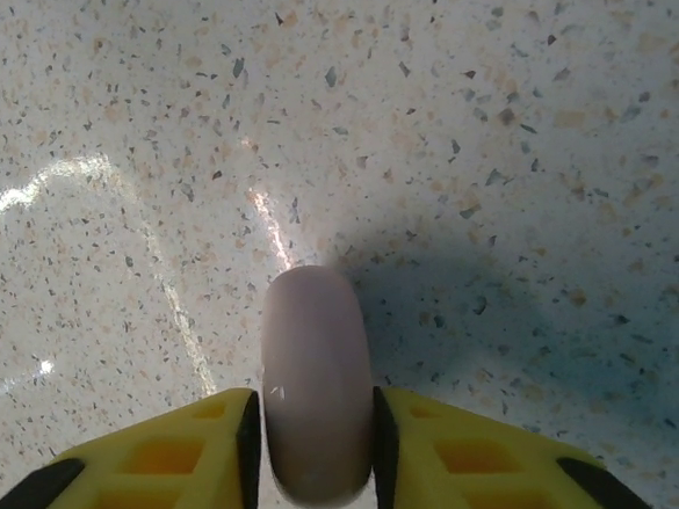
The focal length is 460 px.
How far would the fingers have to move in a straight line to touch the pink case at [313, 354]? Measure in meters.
0.018 m in a straight line.

